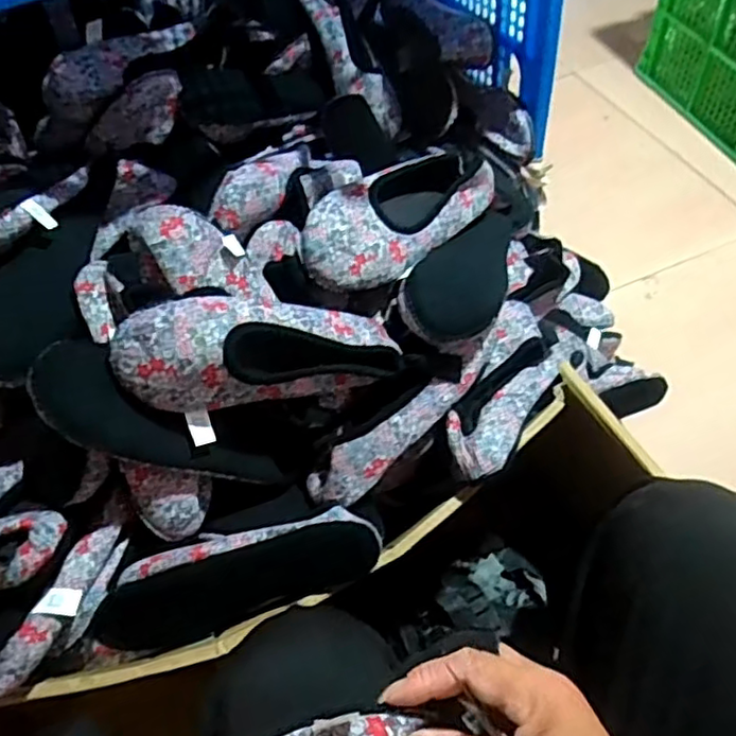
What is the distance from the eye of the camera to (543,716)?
31.5 centimetres

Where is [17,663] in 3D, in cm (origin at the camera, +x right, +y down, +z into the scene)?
(-27.5, 23.2, 53.2)

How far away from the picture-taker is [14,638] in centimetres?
53.6

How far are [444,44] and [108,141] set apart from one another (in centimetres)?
44.9

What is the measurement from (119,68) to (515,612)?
0.79 meters

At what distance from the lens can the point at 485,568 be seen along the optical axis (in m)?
0.81

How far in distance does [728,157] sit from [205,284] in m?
1.25

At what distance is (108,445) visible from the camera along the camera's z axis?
0.55m

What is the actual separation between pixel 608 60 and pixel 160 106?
1262mm

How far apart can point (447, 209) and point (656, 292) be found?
0.63 meters

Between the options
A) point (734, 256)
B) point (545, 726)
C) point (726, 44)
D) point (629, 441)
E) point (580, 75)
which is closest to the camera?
point (545, 726)

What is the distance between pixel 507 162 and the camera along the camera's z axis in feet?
3.04

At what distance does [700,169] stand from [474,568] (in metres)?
1.02

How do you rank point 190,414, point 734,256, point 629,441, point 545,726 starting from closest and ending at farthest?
1. point 545,726
2. point 190,414
3. point 629,441
4. point 734,256

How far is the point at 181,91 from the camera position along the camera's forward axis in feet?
2.71

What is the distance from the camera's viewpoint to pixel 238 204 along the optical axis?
25.47 inches

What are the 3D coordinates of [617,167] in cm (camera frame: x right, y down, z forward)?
(51.2, -41.2, 139.0)

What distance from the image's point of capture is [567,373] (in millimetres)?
719

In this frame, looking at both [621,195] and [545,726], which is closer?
[545,726]

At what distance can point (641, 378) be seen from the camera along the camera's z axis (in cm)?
83.6

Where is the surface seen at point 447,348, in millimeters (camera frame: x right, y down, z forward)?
(78, -19, 666)

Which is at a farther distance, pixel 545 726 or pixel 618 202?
pixel 618 202

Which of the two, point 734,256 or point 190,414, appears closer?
point 190,414
